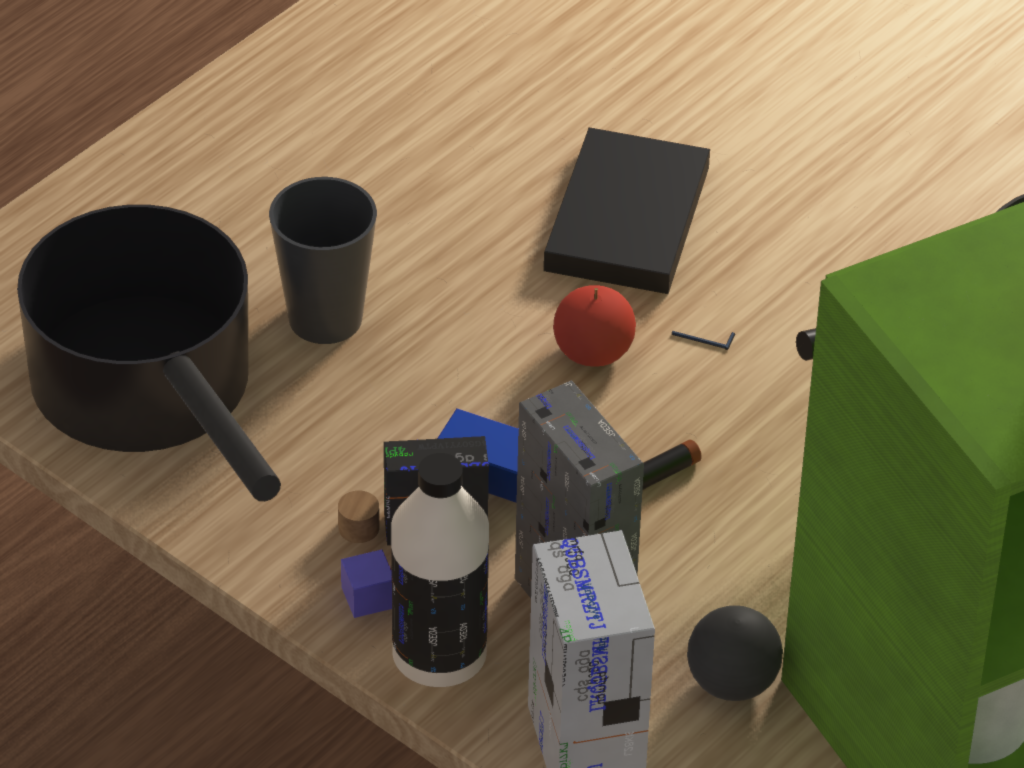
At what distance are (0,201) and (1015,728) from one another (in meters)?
1.83

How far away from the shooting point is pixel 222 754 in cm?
372.6

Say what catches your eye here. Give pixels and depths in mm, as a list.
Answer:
- hex key [706,341]: 3024 mm
- pot [141,334]: 3017 mm

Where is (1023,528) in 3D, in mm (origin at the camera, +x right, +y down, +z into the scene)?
(338, 96, 2624)

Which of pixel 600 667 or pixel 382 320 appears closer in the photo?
pixel 600 667

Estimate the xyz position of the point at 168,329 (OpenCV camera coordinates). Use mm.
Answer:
(-262, -42, 3022)

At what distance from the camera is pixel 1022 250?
2537 mm

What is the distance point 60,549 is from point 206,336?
0.94 metres

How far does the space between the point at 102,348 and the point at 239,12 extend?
5.016ft

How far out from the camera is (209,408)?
9.249 ft

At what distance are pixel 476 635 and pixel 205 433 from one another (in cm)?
31.0

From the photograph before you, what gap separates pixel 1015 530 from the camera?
262.3cm

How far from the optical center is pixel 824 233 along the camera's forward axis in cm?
311.5

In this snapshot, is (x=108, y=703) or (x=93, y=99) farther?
(x=93, y=99)

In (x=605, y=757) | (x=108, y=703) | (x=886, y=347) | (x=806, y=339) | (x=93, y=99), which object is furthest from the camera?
(x=93, y=99)

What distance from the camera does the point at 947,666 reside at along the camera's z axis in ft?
8.31

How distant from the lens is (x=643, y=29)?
3285 millimetres

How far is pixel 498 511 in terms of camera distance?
2900mm
